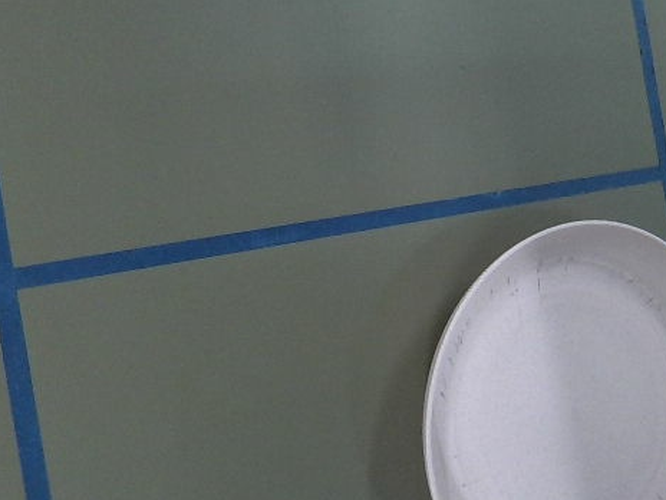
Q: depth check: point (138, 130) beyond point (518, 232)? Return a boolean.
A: False
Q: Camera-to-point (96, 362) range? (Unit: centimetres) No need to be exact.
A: 32 cm.
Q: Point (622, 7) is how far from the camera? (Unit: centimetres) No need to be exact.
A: 44 cm.
